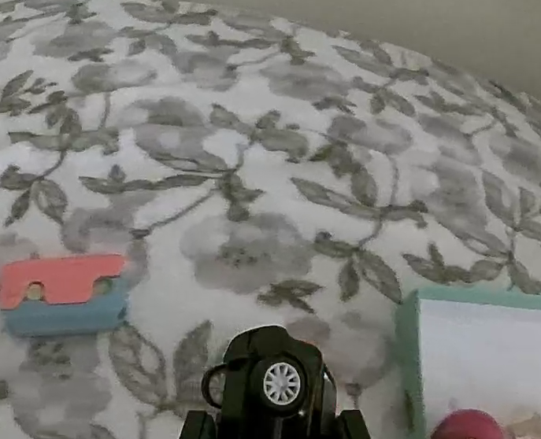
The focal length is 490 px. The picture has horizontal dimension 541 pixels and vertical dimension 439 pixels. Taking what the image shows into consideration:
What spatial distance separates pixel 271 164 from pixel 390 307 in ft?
0.405

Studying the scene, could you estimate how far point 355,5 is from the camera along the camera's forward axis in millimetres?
471

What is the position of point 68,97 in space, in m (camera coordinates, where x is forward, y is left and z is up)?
(0.341, 0.153, 0.098)

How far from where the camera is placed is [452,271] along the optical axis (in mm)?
305

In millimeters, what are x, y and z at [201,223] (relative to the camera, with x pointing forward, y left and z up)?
(290, 41, -2)

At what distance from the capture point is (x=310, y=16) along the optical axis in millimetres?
482

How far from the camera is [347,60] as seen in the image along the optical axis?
16.91 inches

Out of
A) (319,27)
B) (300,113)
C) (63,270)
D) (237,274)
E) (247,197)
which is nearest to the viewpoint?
(63,270)

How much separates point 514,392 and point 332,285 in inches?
5.23

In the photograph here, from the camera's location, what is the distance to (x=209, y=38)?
413 millimetres

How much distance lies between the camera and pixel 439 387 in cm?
25.0

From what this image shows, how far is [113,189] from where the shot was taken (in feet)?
0.962

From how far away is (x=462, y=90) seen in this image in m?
0.445

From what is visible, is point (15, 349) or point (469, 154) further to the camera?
point (469, 154)

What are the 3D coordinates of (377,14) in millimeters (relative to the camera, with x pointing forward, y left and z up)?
(477, -112, 222)

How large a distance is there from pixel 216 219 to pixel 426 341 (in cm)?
14.5

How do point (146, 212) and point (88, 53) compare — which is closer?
point (146, 212)

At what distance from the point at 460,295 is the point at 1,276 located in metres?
0.255

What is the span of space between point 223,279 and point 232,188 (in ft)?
0.218

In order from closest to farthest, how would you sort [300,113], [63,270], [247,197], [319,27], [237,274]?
1. [63,270]
2. [237,274]
3. [247,197]
4. [300,113]
5. [319,27]

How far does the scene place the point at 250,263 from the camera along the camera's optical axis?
0.279m

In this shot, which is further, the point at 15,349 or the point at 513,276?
the point at 513,276

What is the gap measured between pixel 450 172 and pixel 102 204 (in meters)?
0.248
